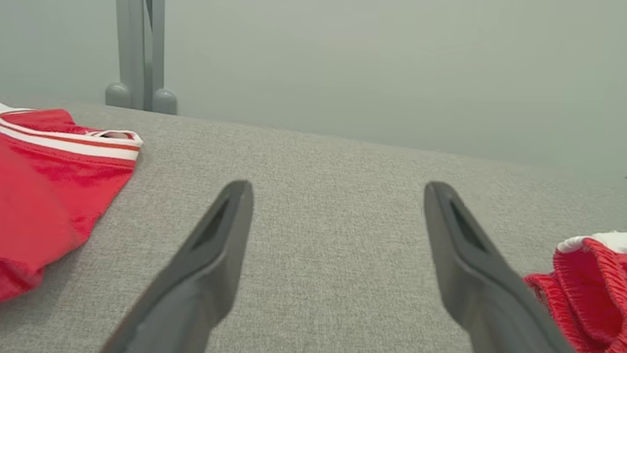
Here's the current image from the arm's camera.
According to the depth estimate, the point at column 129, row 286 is 22.5 centimeters from the camera.
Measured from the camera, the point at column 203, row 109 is 72.0 centimeters away.
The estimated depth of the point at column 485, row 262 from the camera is 7.7 centimeters.
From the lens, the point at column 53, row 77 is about 65.4 centimeters away.
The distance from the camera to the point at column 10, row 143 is 25.7 centimeters.
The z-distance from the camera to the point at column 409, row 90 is 71.1 centimeters.
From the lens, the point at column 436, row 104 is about 72.7 centimeters away.
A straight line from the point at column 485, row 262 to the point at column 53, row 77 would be 73.8 centimeters long.
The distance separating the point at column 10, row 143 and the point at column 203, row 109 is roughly 47.1 centimeters.
